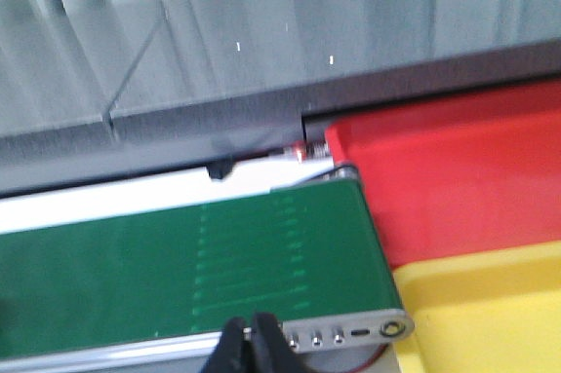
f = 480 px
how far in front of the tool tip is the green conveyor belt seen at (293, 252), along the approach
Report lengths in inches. 9.0 inches
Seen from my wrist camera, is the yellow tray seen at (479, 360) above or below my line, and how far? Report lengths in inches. Down: 5.4 inches
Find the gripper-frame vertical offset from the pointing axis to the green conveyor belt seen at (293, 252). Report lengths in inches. Down: 3.0 inches
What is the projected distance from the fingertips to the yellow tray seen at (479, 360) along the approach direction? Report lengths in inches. 7.2 inches
